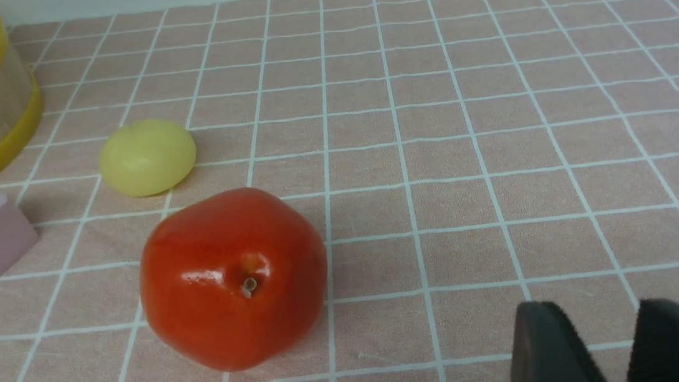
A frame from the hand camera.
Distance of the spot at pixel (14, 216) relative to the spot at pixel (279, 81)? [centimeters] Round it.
about 20 cm
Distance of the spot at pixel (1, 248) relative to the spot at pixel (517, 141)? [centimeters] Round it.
about 30 cm
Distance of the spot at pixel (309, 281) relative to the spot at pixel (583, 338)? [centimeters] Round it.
about 13 cm
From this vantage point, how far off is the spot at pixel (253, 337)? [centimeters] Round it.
about 22 cm
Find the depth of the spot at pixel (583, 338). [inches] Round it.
about 10 in
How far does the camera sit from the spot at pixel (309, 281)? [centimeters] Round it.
about 23 cm
